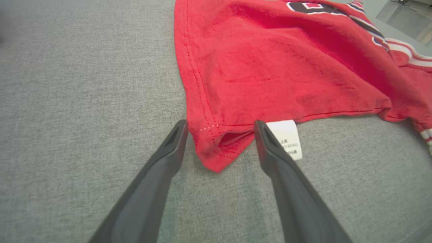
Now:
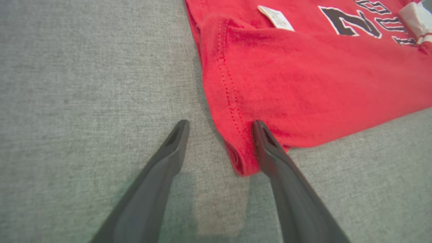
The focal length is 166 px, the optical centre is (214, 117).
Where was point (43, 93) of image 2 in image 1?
[104, 34]
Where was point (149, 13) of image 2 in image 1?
[152, 13]
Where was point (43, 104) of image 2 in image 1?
[104, 37]
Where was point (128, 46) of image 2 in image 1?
[142, 22]
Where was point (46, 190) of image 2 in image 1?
[103, 59]
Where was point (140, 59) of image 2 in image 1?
[148, 26]
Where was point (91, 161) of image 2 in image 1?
[124, 52]
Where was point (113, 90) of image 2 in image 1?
[135, 34]
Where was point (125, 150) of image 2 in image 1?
[139, 50]
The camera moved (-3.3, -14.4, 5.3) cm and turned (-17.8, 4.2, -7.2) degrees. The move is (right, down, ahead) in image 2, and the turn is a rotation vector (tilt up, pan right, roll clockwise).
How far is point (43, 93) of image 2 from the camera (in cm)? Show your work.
In image 1: (104, 34)
Lens distortion: too large to triangulate
Estimated depth ≈ 7.8 cm
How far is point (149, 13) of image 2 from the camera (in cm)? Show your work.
In image 1: (152, 13)
Lens distortion: small
Corrected for the turn = (152, 13) rotated by (17.8, -4.2, 7.2) degrees = (137, -98)
Parallax in y = -98 − 13 = -111 px
Pixels from centre = -98 − 117 = -215 px
Depth = (focal length × move down − pixels from centre × move ahead) ÷ parallax = (166 × (-14.4) − (-215) × 5.3) ÷ (-111) = (-2390.4 − (-1139.5)) ÷ (-111) = -1250.9 ÷ (-111) = 11.3 cm
